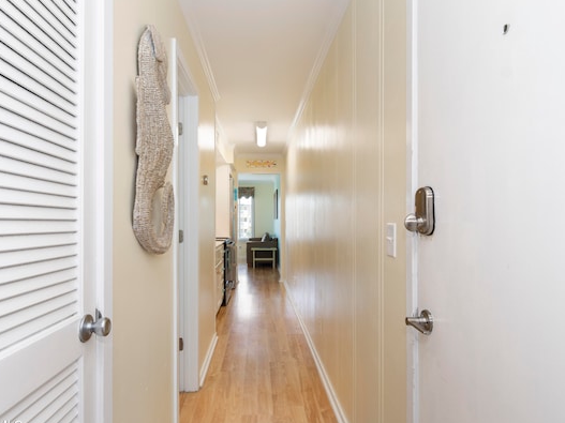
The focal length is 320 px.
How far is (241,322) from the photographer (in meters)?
3.74

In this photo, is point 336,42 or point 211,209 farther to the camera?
point 211,209

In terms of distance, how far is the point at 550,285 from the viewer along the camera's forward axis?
1.79 ft

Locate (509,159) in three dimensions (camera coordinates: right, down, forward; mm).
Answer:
(431, -99, 630)

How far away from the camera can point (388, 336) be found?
1.21 metres

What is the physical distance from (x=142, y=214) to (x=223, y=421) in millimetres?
1521

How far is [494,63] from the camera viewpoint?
0.67m

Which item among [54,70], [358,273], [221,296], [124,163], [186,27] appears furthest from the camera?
[221,296]

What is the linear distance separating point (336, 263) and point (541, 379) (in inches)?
60.2

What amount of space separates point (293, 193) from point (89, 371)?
4.15m

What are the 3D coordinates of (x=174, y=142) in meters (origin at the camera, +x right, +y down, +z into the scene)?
(-0.48, -0.30, 1.40)

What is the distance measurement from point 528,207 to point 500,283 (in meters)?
0.16

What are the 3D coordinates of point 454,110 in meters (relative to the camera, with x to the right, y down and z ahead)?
(0.41, -0.24, 0.80)

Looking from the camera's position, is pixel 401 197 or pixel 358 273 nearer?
pixel 401 197

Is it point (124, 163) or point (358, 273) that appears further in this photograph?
point (358, 273)

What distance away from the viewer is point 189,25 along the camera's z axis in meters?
2.00

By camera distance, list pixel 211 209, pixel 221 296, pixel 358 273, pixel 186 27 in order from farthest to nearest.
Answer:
1. pixel 221 296
2. pixel 211 209
3. pixel 186 27
4. pixel 358 273

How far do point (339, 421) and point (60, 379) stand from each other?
1.68 m

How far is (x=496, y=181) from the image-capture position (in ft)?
2.18

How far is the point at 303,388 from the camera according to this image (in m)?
2.31

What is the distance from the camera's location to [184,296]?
2.19 meters

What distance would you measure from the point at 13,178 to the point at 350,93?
1.54 m

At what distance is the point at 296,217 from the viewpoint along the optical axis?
4515mm
